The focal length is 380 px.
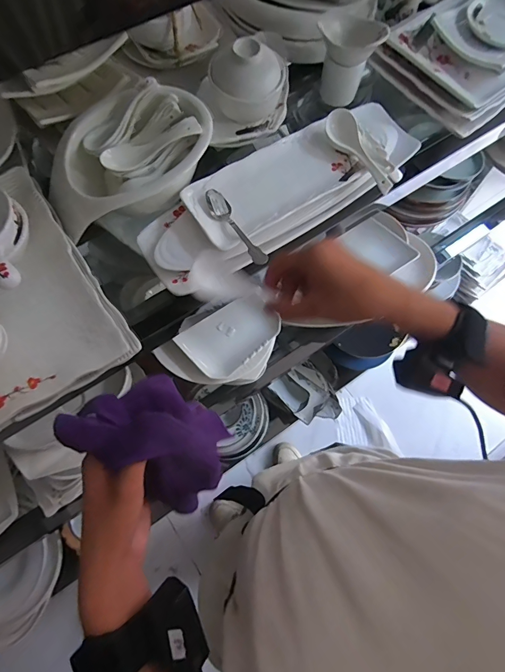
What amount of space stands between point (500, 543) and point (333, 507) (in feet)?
0.501

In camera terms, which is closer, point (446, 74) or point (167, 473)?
point (167, 473)

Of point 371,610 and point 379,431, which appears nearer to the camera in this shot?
point 371,610

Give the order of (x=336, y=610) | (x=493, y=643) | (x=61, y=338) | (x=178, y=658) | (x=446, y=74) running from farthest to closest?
1. (x=446, y=74)
2. (x=61, y=338)
3. (x=178, y=658)
4. (x=336, y=610)
5. (x=493, y=643)

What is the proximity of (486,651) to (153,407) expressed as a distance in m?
0.285

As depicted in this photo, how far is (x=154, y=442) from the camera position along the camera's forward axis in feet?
1.033

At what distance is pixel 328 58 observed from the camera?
2.071 feet

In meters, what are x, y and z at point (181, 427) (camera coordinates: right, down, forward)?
(-0.064, 0.083, 0.339)

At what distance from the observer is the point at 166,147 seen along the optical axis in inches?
20.24

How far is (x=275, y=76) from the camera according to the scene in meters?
0.549

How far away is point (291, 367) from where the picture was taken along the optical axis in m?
1.311

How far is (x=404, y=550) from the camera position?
0.240 m

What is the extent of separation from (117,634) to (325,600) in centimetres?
16.8

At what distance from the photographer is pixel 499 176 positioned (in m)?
1.054

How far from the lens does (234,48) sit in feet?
1.676

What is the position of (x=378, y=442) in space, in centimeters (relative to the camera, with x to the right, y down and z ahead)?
(47.8, 40.4, 142.2)

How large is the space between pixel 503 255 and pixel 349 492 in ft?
5.014

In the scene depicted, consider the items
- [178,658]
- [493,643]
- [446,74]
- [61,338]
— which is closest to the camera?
[493,643]

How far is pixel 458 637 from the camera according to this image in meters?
0.174

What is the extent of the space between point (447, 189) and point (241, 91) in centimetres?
63.2

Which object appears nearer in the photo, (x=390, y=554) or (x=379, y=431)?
(x=390, y=554)

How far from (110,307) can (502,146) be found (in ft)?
3.745

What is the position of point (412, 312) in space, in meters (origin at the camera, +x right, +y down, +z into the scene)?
(0.141, -0.020, 0.330)
